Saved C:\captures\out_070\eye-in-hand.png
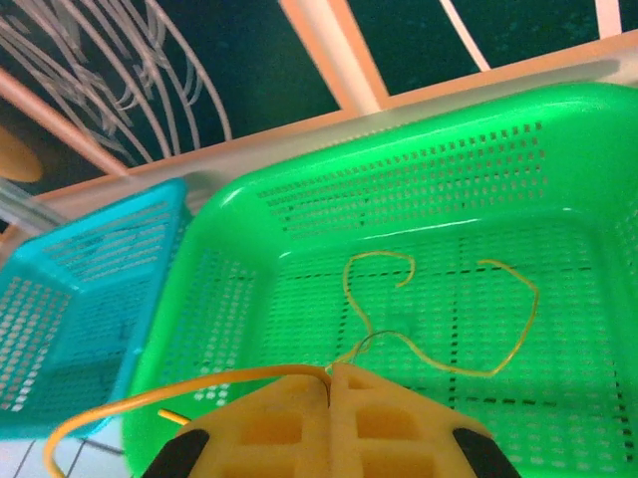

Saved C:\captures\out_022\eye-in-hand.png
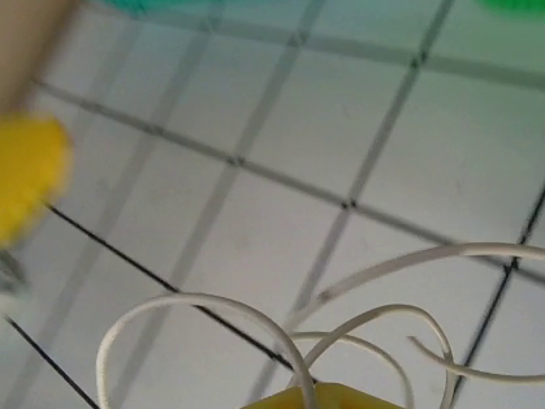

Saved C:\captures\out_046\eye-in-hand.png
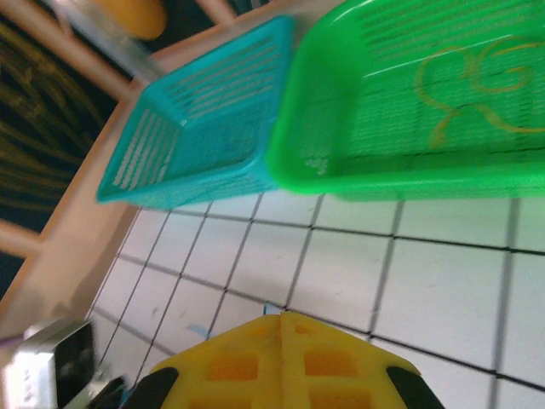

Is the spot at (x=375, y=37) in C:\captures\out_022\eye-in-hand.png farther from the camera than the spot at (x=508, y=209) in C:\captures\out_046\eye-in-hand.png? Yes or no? yes
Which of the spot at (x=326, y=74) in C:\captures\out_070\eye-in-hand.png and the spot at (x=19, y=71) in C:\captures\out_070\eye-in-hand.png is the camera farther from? the spot at (x=19, y=71) in C:\captures\out_070\eye-in-hand.png
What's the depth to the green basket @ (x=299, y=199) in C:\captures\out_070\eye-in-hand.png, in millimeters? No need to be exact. 372 mm
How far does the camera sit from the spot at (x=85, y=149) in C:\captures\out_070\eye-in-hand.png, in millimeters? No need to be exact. 480 mm
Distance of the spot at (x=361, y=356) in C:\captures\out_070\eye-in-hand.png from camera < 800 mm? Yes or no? yes
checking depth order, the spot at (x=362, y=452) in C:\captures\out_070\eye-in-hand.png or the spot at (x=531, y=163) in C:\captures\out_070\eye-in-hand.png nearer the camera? the spot at (x=362, y=452) in C:\captures\out_070\eye-in-hand.png
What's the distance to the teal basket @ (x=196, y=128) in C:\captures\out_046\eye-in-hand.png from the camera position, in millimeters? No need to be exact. 671 mm
